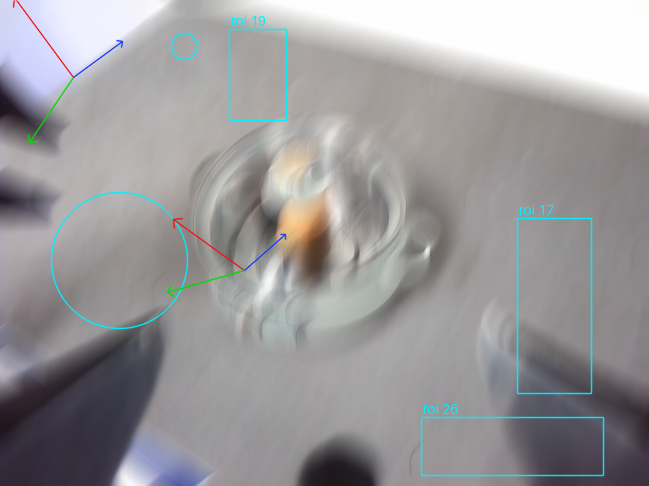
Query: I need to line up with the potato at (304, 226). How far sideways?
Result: left 3.2cm
